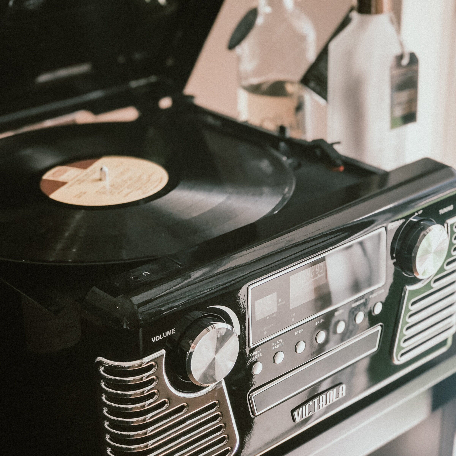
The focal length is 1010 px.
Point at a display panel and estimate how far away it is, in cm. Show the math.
Pixel: (315, 285)
Endpoints: (250, 321), (385, 250)
Size in pixels = sqrt((385 - 250)**2 + (321 - 250)**2) = 153 px
Actual size ~ 11.0 cm
Distance from the camera = focal length * actual size / size in pixels = 1010 * 11.0 / 153 = 72.6 cm
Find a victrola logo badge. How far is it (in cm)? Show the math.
Pixel: (318, 402)
Endpoints: (292, 417), (344, 387)
Size in pixels = sqrt((344 - 292)**2 + (417 - 387)**2) = 60 px
Actual size ~ 4.6 cm
Distance from the camera = focal length * actual size / size in pixels = 1010 * 4.6 / 60 = 77.4 cm
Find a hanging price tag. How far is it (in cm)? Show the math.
Pixel: (404, 90)
Endpoints: (401, 125), (411, 52)
Size in pixels = sqrt((411 - 401)**2 + (125 - 52)**2) = 74 px
Actual size ~ 7.0 cm
Distance from the camera = focal length * actual size / size in pixels = 1010 * 7.0 / 74 = 95.5 cm
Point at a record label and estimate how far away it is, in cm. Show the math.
Pixel: (104, 181)
Endpoints: (39, 185), (168, 176)
Size in pixels = sqrt((168 - 39)**2 + (185 - 176)**2) = 129 px
Actual size ~ 11.3 cm
Distance from the camera = focal length * actual size / size in pixels = 1010 * 11.3 / 129 = 88.5 cm
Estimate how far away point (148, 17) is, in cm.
103.1
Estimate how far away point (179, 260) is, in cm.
68.6
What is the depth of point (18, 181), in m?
0.882
